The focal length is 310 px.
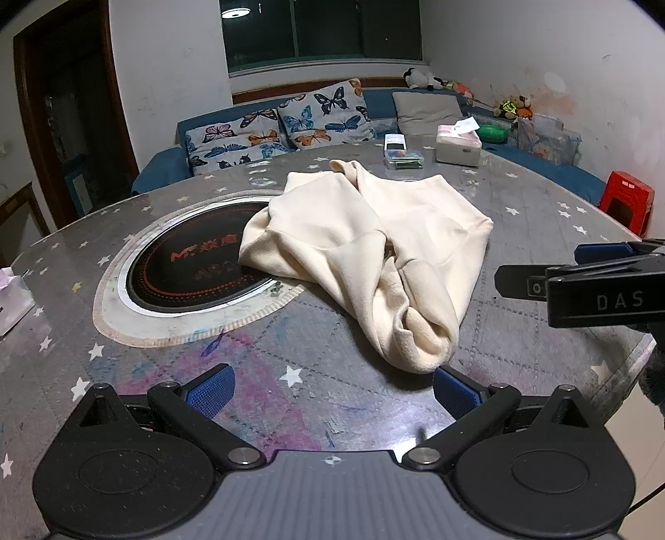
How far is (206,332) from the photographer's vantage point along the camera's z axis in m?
0.24

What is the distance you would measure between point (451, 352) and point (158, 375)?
0.709ft

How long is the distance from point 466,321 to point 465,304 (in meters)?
0.01

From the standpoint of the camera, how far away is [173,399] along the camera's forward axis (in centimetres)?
8.2

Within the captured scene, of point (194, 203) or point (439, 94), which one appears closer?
point (194, 203)

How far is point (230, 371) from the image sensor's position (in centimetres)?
13.4

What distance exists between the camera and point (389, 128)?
2.09m

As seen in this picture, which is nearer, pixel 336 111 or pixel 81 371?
pixel 81 371

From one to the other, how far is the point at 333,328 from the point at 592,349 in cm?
21.9

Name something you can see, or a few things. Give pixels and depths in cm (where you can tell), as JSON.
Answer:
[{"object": "red stool", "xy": [628, 200]}, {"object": "cream garment", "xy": [374, 249], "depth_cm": 23.5}, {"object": "round grey star-patterned table", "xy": [291, 407], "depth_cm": 18.4}, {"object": "black induction plate", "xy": [195, 266], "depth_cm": 32.4}]

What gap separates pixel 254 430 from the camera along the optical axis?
171 mm

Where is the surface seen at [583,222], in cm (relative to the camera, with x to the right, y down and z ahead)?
(37.4, -10.5, 34.4)

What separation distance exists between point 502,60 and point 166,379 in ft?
9.49

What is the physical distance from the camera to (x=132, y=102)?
4.830 feet

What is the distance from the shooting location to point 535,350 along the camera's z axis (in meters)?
0.20

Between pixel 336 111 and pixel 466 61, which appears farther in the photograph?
pixel 466 61

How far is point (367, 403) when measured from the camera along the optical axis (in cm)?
18.2

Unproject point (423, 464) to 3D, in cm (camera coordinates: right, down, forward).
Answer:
(1.9, 3.7, 5.7)
